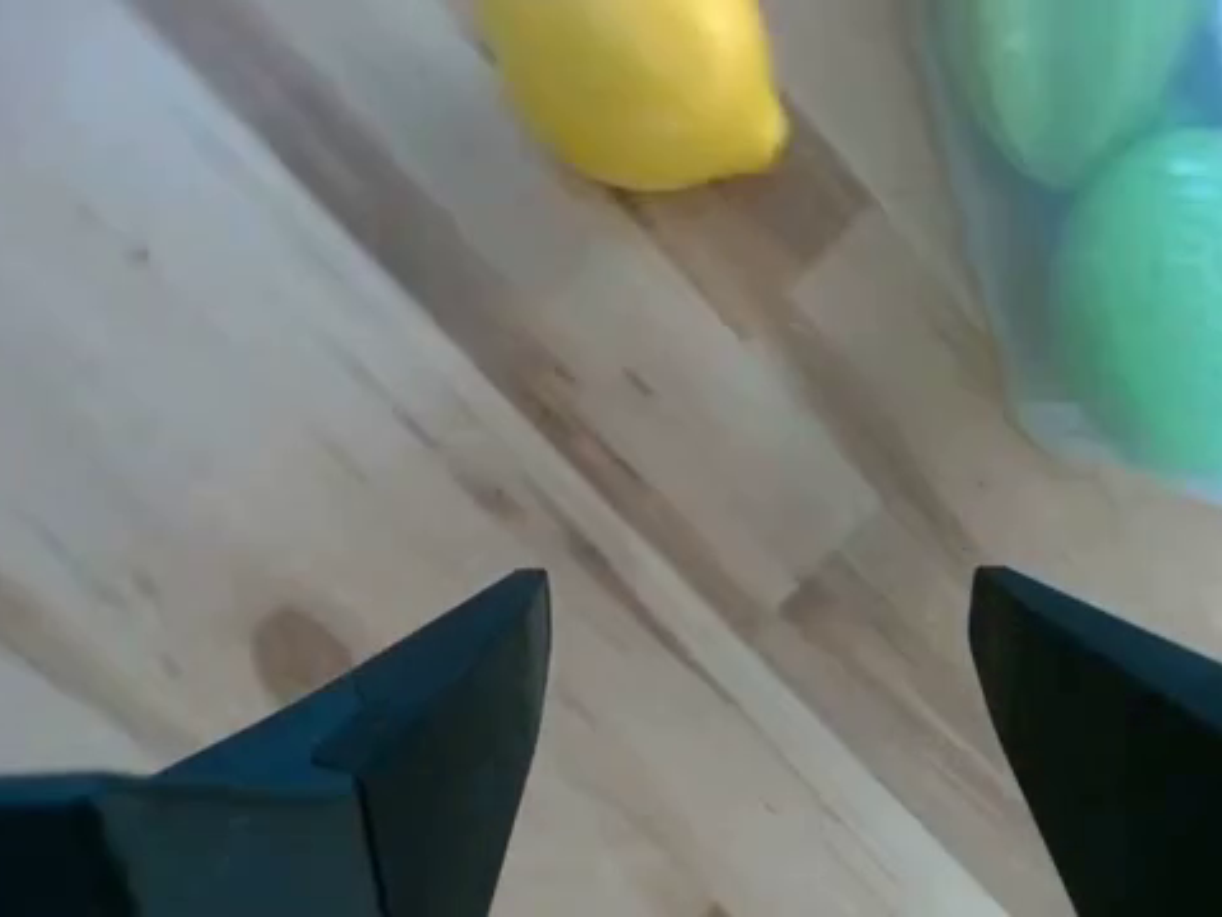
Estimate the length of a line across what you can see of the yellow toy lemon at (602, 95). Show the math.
Physical span ≈ 4.8 cm
Edges: (510, 95), (775, 95)
Apparent span = 775 − 510 = 265 px
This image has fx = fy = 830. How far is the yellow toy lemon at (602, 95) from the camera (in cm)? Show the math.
Distance = focal length × physical span / apparent span = 830 × 4.8 / 265 = 15.0 cm
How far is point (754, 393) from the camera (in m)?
0.18
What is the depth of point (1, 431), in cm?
15.1
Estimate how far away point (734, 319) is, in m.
0.17
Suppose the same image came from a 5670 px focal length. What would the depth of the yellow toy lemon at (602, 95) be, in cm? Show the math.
Distance = focal length × physical span / apparent span = 5670 × 4.8 / 265 = 102.7 cm
